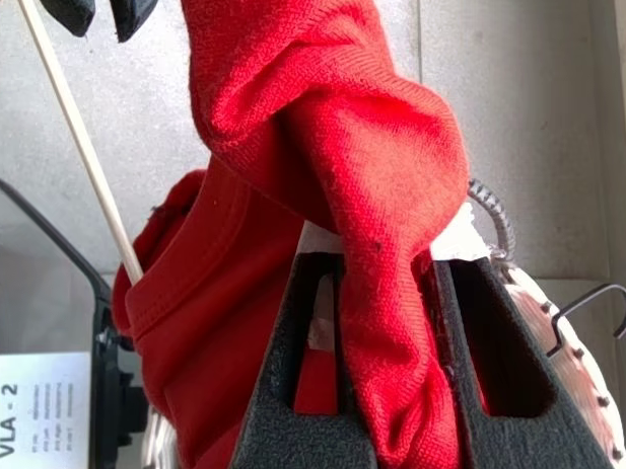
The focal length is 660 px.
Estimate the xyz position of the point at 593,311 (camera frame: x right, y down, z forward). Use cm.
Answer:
(37.0, 10.2, 86.1)

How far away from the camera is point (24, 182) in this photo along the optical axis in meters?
0.921

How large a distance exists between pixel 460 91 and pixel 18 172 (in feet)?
2.059

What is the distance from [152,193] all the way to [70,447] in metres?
0.414

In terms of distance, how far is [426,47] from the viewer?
940 millimetres

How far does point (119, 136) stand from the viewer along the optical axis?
0.932 metres

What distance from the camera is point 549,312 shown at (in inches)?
20.49

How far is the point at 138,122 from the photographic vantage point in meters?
0.936

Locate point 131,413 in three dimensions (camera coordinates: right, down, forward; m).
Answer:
(-0.190, 0.188, 0.694)

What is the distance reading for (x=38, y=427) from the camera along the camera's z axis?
0.580 meters

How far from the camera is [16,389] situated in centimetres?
58.8

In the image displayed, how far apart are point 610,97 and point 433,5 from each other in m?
0.281

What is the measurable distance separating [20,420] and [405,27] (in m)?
0.706

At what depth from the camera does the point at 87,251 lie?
0.886m

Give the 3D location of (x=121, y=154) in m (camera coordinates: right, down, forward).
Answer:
(-0.266, -0.112, 0.925)

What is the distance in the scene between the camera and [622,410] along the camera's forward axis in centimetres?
83.4
